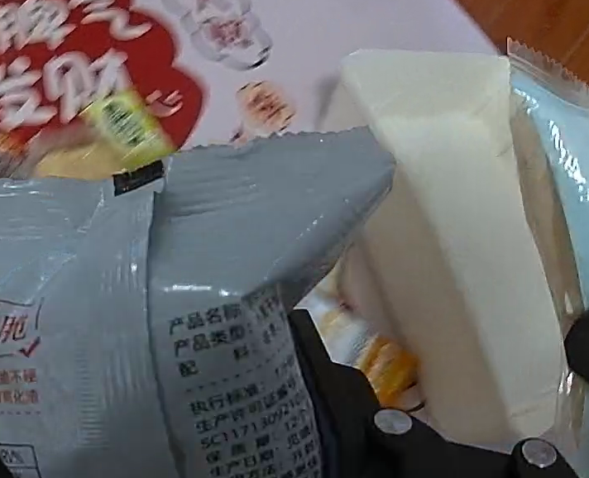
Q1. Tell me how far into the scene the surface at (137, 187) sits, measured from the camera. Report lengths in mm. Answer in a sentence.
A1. It's about 91 millimeters away.

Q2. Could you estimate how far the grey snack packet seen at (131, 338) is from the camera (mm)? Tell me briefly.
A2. 67 millimeters.

